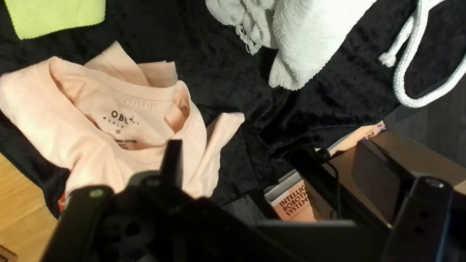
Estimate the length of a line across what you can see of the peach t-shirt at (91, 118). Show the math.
Real span: about 25.9 cm
Edges: (7, 117), (243, 121)
Apparent span = sqrt((243 - 7)^2 + (121 - 117)^2) = 236 px
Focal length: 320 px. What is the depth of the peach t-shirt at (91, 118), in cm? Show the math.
Depth = focal length * real span / apparent span = 320 * 25.9 / 236 = 35.1 cm
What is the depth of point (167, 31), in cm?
35.3
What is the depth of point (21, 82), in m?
0.305
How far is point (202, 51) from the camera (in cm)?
37.3
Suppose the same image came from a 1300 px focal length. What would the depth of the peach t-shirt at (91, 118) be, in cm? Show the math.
Depth = focal length * real span / apparent span = 1300 * 25.9 / 236 = 142.7 cm
